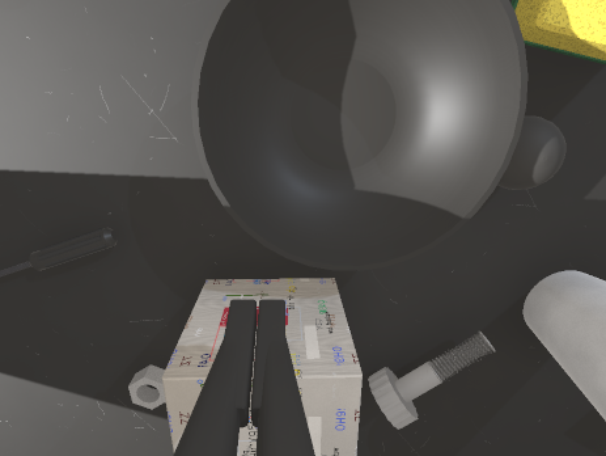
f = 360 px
> The box at pixel [312, 358] or the bolt at pixel [422, 380]: which one is farther away from the camera?
I think the bolt.
> Which object, the nut at pixel [147, 392] or the ball at pixel [534, 155], has more distance to the camera?
The nut is further away.
> Estimate how far from the lens the cup at pixel [585, 337] is.
That's 20.0 cm.
> distance camera the point at [361, 290]
Around 24.8 cm.
> Is the point at [321, 206] nearer to the point the photo was taken from than the point at [490, 98]?
No.
> Could you estimate how far the point at [327, 109] is from the camera?
Depth: 20.6 cm.
> The point at [384, 275] — depth?
The point at [384, 275] sits about 24.6 cm away.
> From the camera, how far is the point at [93, 241]?
Approximately 21.4 cm.
